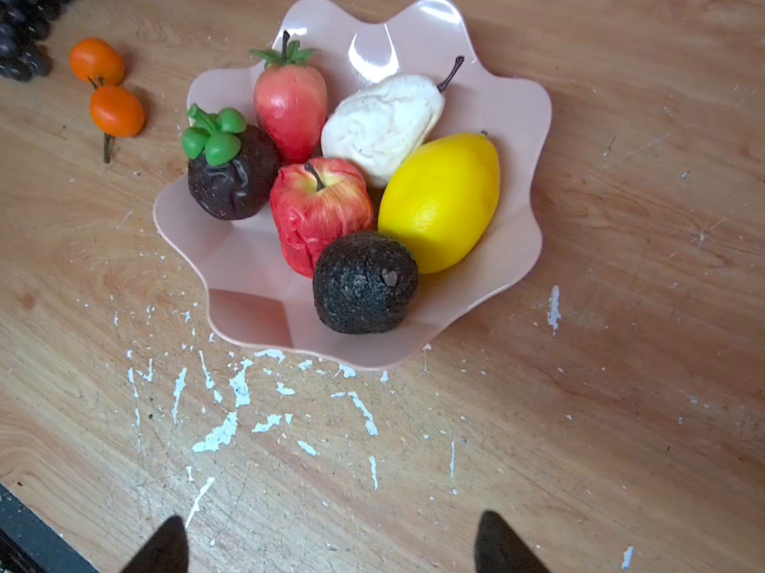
The lemon at pixel (441,199) is fixed in place; which horizontal direction should the strawberry at pixel (290,103) be shifted to reach it? -> right
As the image shows it, is the lemon at pixel (441,199) left or right of the pink scalloped fruit bowl at pixel (257,307)? -> right
In camera-relative terms, what left/right, up/down and forward/back movement carries the white pear at pixel (381,123) to the position of the strawberry at pixel (290,103)? [m] A rough figure will do. Positive means left and down and forward. -> [+0.06, -0.02, +0.01]
To be placed on the red apple at pixel (318,208), does the pink scalloped fruit bowl at pixel (257,307) have to go down or up in the frame? -> up
With the red apple at pixel (318,208) as the reference, is the lemon at pixel (441,199) to its left or right in the image? -> right
Is the dark avocado at pixel (363,281) thinner than 0.025m across? -> No
